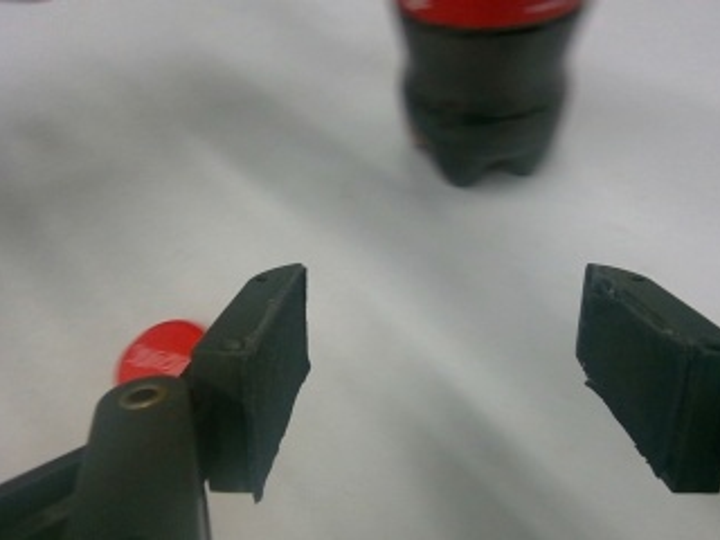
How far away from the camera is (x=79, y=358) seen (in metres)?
0.171

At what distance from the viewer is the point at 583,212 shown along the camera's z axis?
17.1 cm

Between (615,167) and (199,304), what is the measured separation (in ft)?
0.533

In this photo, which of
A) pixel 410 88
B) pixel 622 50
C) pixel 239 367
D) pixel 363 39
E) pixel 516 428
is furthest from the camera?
pixel 363 39

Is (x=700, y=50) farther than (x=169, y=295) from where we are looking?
Yes

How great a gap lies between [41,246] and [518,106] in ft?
0.624

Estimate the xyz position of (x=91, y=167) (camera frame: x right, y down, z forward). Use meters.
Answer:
(-0.121, -0.046, 0.231)

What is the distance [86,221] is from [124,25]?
0.539 ft

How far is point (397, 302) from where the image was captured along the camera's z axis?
162mm

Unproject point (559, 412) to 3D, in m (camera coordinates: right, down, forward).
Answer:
(0.056, 0.040, 0.132)

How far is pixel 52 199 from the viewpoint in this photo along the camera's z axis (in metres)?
0.222

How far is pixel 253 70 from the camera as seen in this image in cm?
25.8

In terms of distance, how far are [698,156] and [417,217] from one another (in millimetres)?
111

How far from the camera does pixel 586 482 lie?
4.77 inches

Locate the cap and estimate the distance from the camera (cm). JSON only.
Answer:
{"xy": [154, 347], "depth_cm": 15.9}

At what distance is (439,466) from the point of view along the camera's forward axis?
0.427ft

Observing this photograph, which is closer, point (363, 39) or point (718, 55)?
point (718, 55)

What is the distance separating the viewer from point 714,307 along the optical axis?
142 mm
